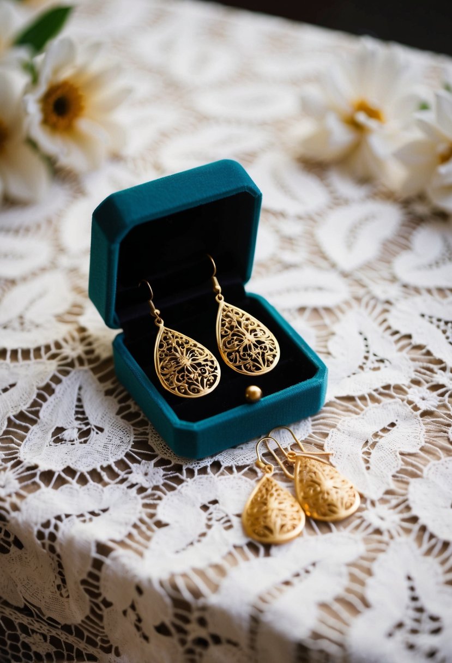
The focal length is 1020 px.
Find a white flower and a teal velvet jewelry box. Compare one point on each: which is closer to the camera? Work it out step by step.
White flower: at (362, 110), depth: about 42.5 cm
Teal velvet jewelry box: at (190, 306), depth: about 35.9 cm
Depths: 35.9 < 42.5
Closer to the camera: teal velvet jewelry box
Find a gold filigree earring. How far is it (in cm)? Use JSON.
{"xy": [242, 337], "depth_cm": 34.3}
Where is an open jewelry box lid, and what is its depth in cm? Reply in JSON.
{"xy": [171, 235], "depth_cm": 35.3}
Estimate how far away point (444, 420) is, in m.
0.339
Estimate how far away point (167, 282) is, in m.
0.357
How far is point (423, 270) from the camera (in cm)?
39.3
